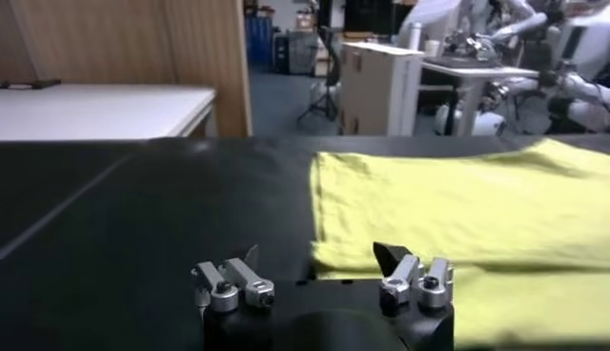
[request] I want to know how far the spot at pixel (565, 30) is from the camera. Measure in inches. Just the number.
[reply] 67.3
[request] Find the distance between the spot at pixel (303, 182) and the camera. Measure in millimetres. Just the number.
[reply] 428
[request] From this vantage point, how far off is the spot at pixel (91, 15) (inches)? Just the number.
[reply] 44.9
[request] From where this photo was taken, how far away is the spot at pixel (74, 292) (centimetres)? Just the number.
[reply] 25.7
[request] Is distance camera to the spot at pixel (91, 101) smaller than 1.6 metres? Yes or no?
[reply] yes
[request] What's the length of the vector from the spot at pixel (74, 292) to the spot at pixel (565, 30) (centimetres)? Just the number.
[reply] 235.2
